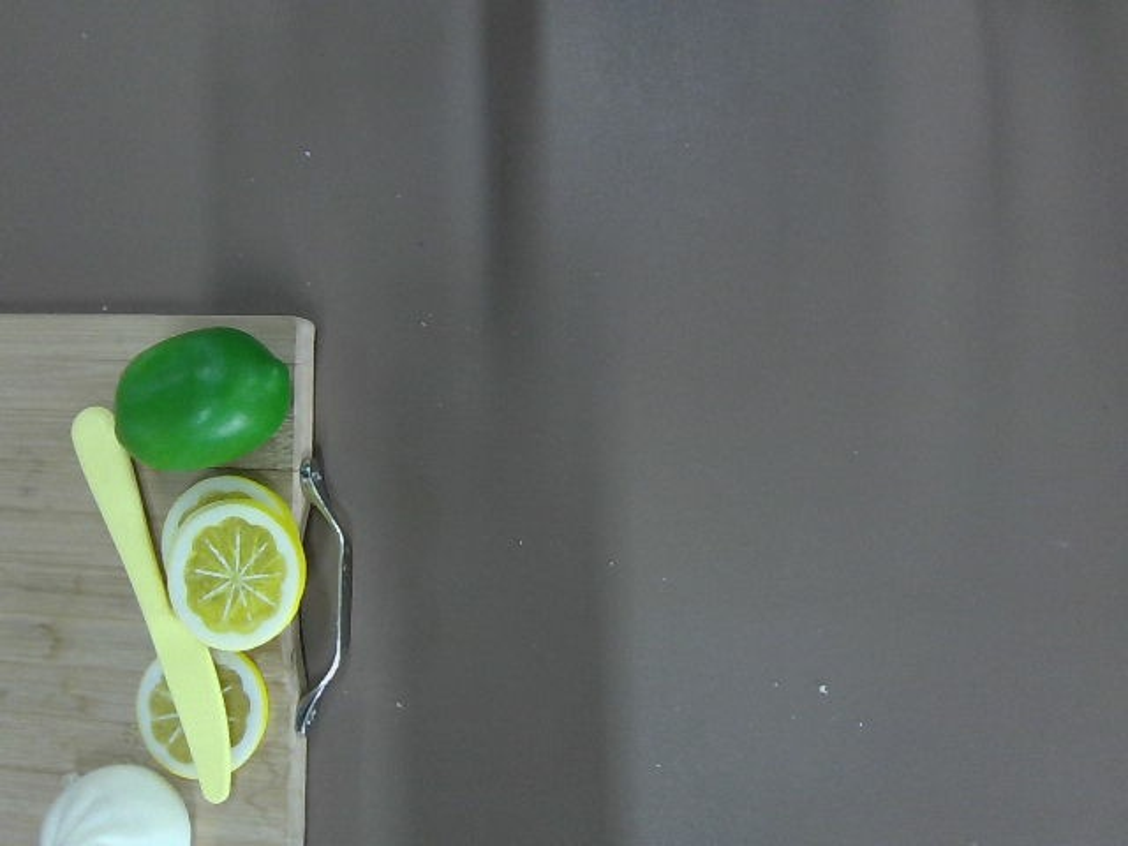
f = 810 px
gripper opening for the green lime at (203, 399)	65 millimetres
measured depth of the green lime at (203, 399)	298 millimetres
